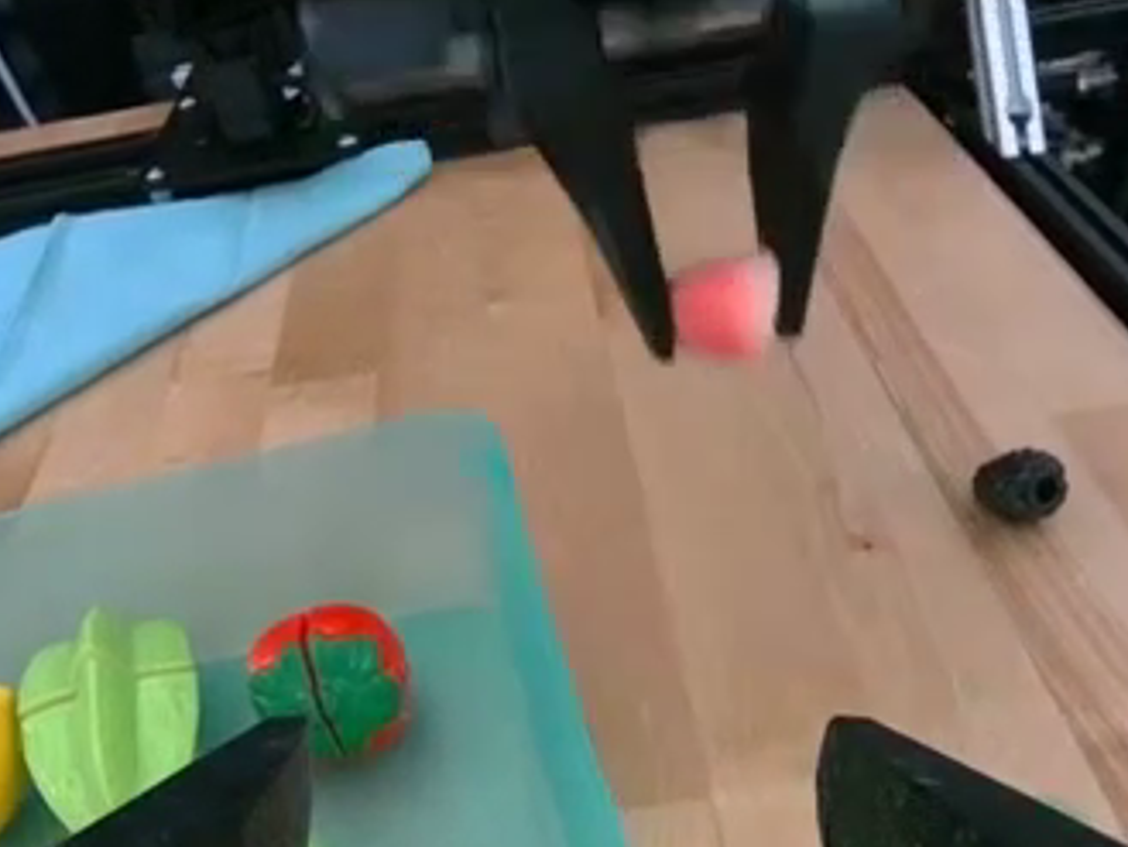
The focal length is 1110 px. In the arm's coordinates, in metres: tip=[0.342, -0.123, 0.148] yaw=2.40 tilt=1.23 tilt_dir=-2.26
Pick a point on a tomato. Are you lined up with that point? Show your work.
Tomato: at (330, 684)
Spot straight below the gripper: below the picture
Offset right in the picture ≈ -0.062 m
Offset up in the picture ≈ 0.133 m
Picture right, in the arm's axes = (cos(yaw), sin(yaw)) = (cos(2.40), sin(2.40)) = (-0.737, 0.675)
Picture up, in the arm's axes = (-sin(yaw), cos(yaw)) = (-0.675, -0.737)
Move = offset right × picture right + offset up × picture up = -0.062 × (-0.737, 0.675) + 0.133 × (-0.675, -0.737) = (-0.044, -0.140) m
Goal = tip + move = (0.342, -0.123) + (-0.044, -0.140) = (0.298, -0.263) m
Distance to move = √((-0.044)² + (-0.140)²) = 0.147 m
Lined up (within 0.02 m)? 0.147 ≥ 0.02, so no
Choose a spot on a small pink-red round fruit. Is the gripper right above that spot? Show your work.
Small pink-red round fruit: at (725, 303)
Spot straight below the gripper: below the picture
Offset right in the picture ≈ 0.049 m
Offset up in the picture ≈ 0.193 m
Picture right, in the arm's axes = (cos(yaw), sin(yaw)) = (cos(2.40), sin(2.40)) = (-0.737, 0.675)
Picture up, in the arm's axes = (-sin(yaw), cos(yaw)) = (-0.675, -0.737)
Move = offset right × picture right + offset up × picture up = 0.049 × (-0.737, 0.675) + 0.193 × (-0.675, -0.737) = (-0.166, -0.109) m
Goal = tip + move = (0.342, -0.123) + (-0.166, -0.109) = (0.176, -0.232) m
Distance to move = √((-0.166)² + (-0.109)²) = 0.199 m
Lined up (within 0.02 m)? 0.199 ≥ 0.02, so no
